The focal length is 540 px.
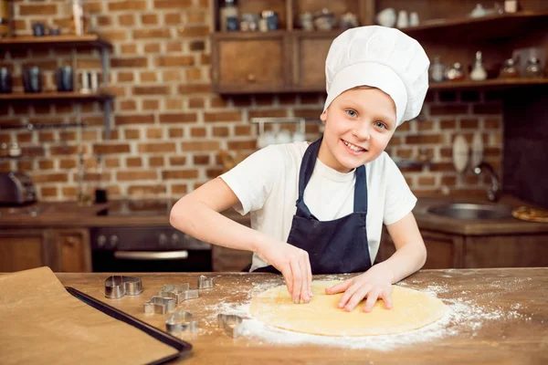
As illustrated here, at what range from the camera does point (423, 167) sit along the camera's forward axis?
3.15 meters

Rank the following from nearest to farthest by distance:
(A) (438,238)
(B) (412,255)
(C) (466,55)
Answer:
(B) (412,255) < (A) (438,238) < (C) (466,55)

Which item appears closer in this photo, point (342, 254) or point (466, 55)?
point (342, 254)

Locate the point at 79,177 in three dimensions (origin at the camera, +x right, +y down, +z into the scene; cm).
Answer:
(-116, -3, 321)

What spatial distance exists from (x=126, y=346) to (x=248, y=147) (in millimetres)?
2354

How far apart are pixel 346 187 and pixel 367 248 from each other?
19 centimetres

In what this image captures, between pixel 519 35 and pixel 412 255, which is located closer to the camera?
pixel 412 255

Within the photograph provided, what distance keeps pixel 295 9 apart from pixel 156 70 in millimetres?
872

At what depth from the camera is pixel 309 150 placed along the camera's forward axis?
5.32 ft

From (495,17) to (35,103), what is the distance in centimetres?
254

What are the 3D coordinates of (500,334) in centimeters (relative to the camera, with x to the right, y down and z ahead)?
(40, 27, 95)

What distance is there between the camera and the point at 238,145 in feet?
10.4

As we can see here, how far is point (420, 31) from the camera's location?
2828mm

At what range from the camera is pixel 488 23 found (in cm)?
259

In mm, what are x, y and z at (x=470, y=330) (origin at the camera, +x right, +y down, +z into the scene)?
(355, 268, 971)

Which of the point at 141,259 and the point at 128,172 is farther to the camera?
the point at 128,172

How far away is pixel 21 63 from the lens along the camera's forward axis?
10.3 ft

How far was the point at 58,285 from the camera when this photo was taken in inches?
46.5

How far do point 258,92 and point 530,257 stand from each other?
1587 millimetres

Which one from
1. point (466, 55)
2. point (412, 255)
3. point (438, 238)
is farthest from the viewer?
point (466, 55)

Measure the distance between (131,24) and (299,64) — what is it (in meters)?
1.02

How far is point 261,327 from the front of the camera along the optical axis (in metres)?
1.00

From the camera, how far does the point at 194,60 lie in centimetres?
312
